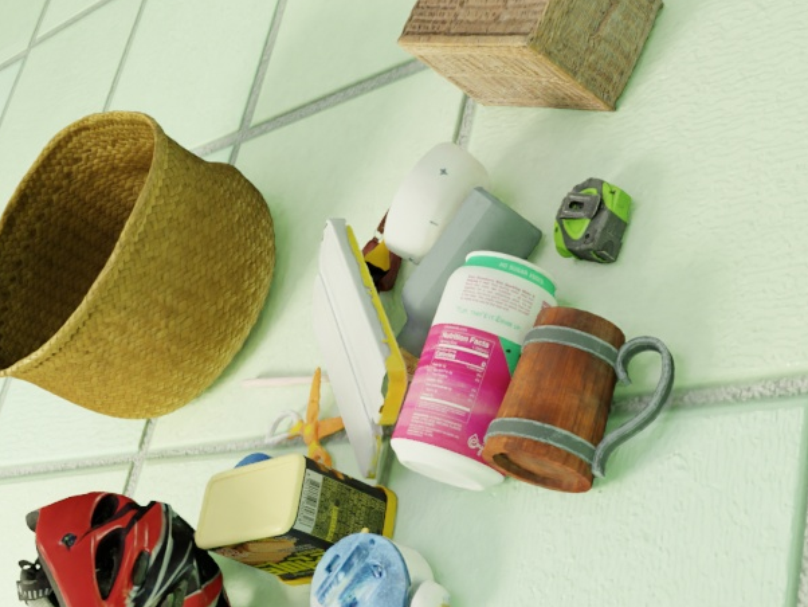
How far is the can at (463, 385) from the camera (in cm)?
92.2
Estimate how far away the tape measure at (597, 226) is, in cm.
94.5
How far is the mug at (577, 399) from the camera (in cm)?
85.2
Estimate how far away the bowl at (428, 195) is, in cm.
103.0
